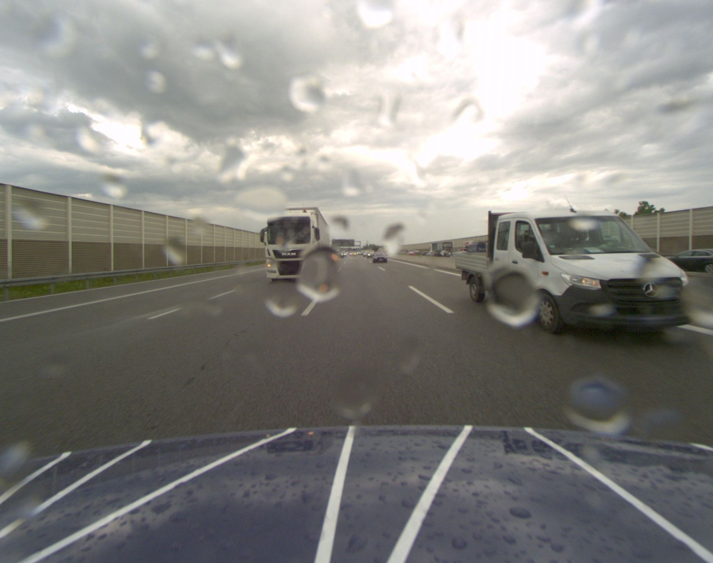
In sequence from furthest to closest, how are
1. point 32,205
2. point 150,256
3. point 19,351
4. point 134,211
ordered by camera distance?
point 150,256, point 134,211, point 32,205, point 19,351

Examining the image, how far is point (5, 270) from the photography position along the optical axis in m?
18.5

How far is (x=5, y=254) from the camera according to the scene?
60.5 ft

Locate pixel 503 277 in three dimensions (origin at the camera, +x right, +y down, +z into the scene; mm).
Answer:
(3527, -113, 8213)

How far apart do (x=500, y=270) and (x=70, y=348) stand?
903 cm

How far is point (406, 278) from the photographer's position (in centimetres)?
1866

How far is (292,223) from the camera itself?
17115 millimetres

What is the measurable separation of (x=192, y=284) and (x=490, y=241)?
1554cm

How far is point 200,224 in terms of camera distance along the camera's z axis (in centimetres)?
4186

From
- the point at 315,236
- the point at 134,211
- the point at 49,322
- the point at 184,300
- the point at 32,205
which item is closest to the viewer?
the point at 49,322

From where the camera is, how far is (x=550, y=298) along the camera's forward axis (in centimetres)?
781

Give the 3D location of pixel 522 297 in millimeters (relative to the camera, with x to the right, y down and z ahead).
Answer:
(3829, 349, 7914)

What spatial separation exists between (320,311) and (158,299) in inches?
285

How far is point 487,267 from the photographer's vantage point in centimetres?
863

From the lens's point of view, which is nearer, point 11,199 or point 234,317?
point 234,317

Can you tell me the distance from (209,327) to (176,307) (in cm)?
391

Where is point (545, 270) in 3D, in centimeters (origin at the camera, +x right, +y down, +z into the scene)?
(434, -26, 784)

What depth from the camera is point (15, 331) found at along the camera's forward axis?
8.05m

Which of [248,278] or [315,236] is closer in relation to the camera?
[315,236]

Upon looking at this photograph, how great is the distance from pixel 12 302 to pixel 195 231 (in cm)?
2835

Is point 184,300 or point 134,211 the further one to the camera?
point 134,211

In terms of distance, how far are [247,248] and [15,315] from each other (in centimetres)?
5130

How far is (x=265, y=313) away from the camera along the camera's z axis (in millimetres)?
9432
